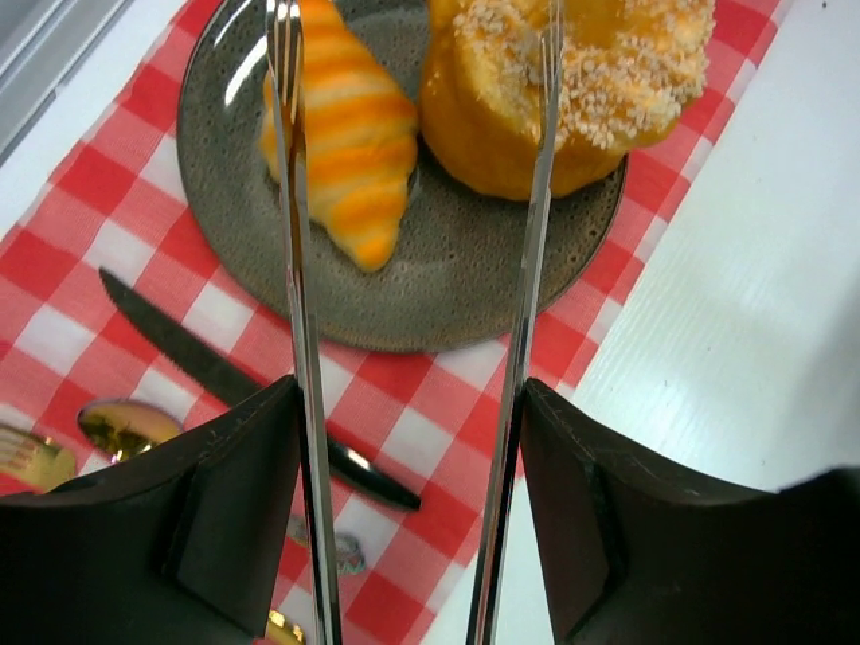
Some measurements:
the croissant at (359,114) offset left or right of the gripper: left 0.029 m
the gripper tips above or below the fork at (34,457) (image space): above
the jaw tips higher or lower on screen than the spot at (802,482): higher
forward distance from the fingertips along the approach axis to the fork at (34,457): 0.042 m
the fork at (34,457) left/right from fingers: left 0.204 m
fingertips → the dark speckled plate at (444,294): 0.142 m
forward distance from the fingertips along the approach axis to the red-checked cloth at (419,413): 0.068 m
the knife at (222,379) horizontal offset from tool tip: left 0.108 m
